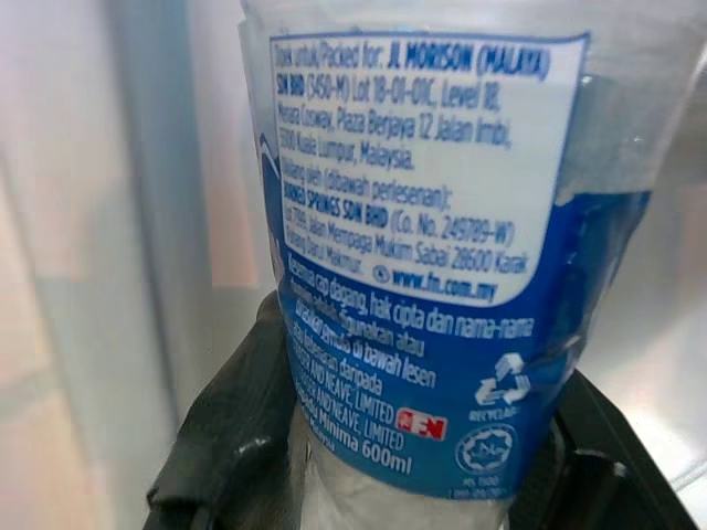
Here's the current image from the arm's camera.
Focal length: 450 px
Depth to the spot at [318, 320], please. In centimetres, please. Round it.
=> 6
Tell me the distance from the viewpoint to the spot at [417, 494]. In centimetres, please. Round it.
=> 6
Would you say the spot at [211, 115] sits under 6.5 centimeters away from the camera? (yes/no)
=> no
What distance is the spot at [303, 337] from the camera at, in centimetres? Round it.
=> 6
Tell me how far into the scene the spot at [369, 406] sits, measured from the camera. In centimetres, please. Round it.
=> 6
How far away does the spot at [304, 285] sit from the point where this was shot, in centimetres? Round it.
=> 6
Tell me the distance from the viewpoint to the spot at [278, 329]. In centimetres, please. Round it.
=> 7
